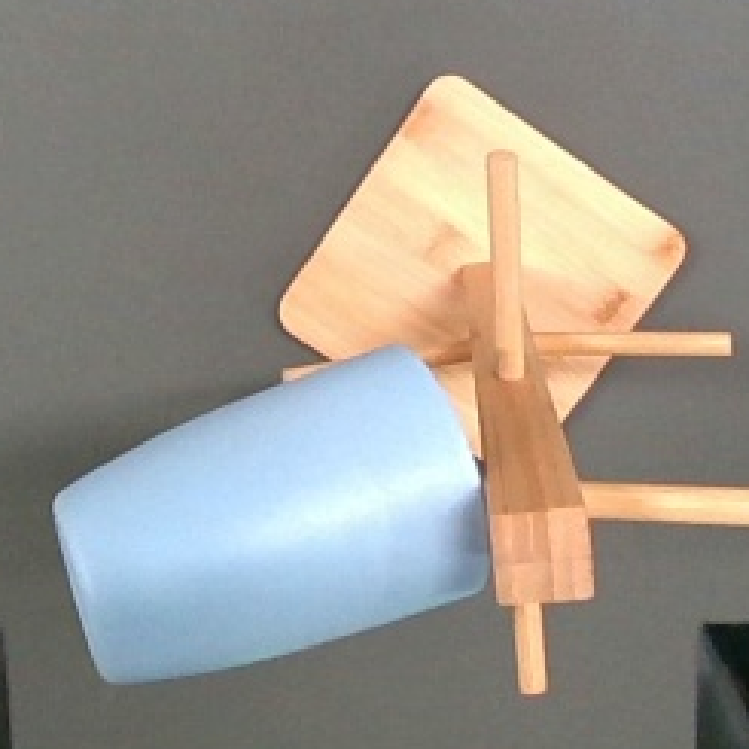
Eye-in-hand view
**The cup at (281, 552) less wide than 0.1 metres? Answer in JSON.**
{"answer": true}

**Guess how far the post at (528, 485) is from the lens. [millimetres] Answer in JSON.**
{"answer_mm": 318}

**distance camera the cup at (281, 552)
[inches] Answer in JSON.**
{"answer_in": 12.1}

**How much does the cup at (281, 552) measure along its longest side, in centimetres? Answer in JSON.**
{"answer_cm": 10.9}

